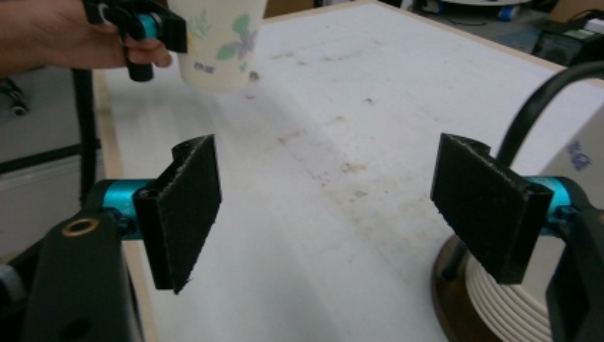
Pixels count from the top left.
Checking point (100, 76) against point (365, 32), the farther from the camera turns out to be point (365, 32).
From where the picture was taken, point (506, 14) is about 237.5 cm away.
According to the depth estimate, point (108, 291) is 5.1 cm from the camera.
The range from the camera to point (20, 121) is 168.4 cm.
